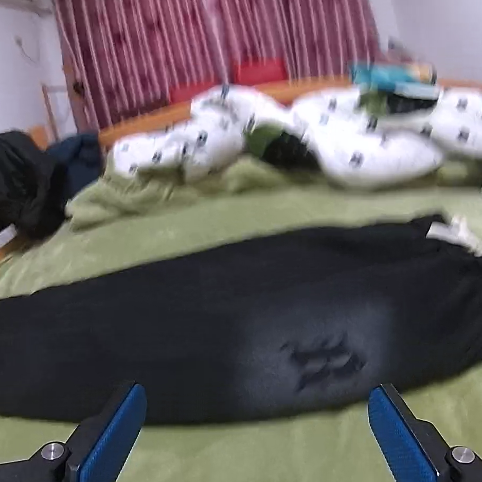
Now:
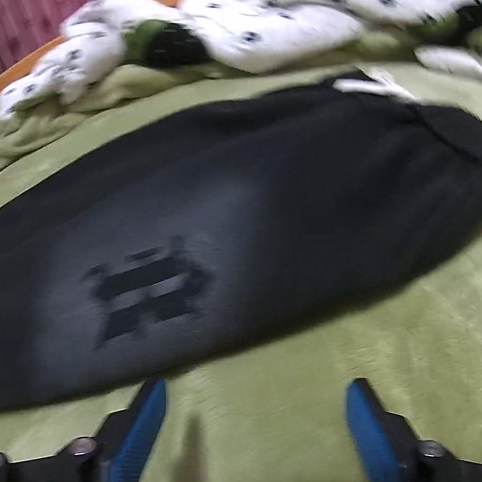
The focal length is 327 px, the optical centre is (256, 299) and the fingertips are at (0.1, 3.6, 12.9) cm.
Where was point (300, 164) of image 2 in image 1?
[411, 296]
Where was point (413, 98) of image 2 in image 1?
[476, 249]
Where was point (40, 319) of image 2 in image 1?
[248, 367]
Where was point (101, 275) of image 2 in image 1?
[293, 348]
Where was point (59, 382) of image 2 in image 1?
[264, 408]
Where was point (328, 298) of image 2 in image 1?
[425, 376]
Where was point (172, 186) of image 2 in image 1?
[333, 297]
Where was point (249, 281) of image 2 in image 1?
[385, 365]
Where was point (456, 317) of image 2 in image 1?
out of view
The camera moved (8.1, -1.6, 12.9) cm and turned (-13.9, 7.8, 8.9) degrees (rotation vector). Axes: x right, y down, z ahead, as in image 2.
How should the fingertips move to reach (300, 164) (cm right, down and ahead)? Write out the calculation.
Same point in image 1: (411, 296)
Lens distortion: too large to triangulate
Depth by eye ≈ 18.1 cm
Right of the camera ≈ 2.6 cm
Down from the camera ≈ -8.0 cm
From the fingertips = (right, down, depth) - fingertips = (2.6, -8.0, 18.1) - (0.1, 3.6, 12.9) = (2.5, -11.6, 5.2) cm
Is that point where the fingertips would close? no
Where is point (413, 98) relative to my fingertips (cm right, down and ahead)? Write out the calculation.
Same point in image 1: (476, 249)
Lens distortion: too large to triangulate
Depth by eye ≈ 22.1 cm
Right of the camera ≈ 13.7 cm
Down from the camera ≈ -17.4 cm
From the fingertips = (right, down, depth) - fingertips = (13.7, -17.4, 22.1) - (0.1, 3.6, 12.9) = (13.6, -21.0, 9.2) cm
Is that point where the fingertips would close? no
